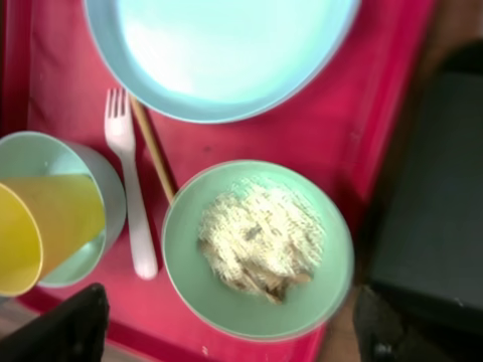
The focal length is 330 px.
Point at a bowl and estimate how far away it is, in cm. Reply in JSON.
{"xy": [238, 313], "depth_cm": 22.8}
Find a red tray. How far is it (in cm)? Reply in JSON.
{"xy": [321, 135], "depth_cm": 22.5}
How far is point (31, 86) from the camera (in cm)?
27.7
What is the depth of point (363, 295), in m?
0.090
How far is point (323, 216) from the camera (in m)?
0.210
